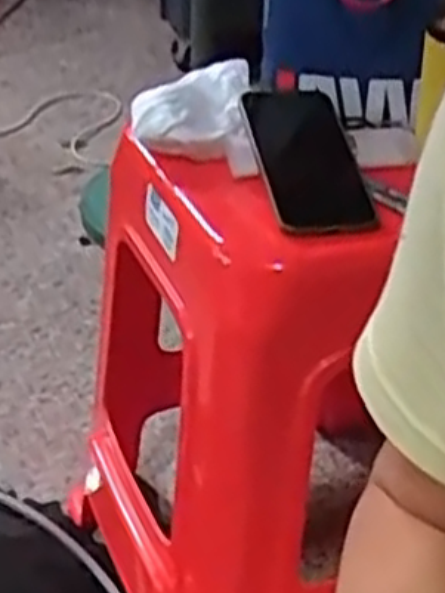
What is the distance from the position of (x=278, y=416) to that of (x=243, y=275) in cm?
10.9

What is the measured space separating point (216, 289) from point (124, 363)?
35.0 cm

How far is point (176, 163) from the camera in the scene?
2.599 ft

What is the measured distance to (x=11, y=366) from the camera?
4.609 feet

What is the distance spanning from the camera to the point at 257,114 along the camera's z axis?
2.871 feet

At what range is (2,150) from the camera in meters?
1.961

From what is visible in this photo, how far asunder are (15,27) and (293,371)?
1.818 metres

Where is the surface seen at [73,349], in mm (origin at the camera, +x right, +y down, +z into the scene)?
(-206, 76, 1427)

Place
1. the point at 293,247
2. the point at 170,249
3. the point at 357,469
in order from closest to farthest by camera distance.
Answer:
the point at 293,247, the point at 170,249, the point at 357,469

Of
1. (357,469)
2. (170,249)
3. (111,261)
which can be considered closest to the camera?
(170,249)

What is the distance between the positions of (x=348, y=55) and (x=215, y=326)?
0.890ft

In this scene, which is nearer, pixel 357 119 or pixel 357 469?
pixel 357 119

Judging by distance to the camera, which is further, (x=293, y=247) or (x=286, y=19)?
(x=286, y=19)

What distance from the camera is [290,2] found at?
0.837 meters

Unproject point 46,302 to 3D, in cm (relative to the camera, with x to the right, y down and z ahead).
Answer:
(-25.6, 1.1, 151.3)

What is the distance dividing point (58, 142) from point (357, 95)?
1.225m

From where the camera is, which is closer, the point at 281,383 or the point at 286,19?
the point at 281,383

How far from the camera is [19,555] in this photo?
38.83 inches

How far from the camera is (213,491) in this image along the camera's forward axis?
79.7 centimetres

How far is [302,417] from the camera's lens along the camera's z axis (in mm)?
744

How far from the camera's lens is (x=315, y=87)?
856mm

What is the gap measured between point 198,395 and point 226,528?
4.74 inches

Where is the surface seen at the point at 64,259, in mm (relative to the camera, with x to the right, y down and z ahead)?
(-244, -55, 1613)
